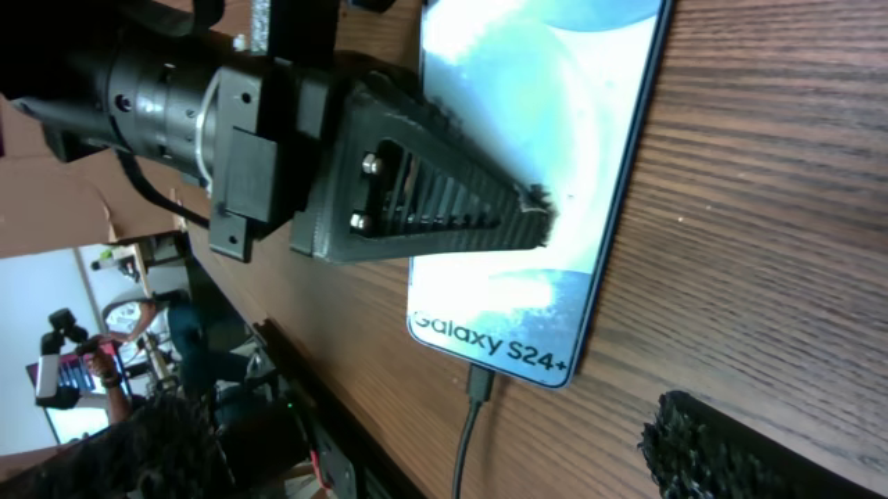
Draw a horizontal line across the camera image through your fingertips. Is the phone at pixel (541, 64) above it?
Yes.
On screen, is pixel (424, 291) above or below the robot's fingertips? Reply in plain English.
Pixel (424, 291) appears above the robot's fingertips in the frame.
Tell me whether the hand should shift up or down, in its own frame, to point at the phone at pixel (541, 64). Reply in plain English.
To aim directly at the phone at pixel (541, 64), the end effector must shift, in its own frame, up.
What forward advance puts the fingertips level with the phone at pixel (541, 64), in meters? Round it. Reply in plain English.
Projected onto the approach axis, the distance from the fingertips to the phone at pixel (541, 64) comes to 0.10 meters.
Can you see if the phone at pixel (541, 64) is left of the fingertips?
No.
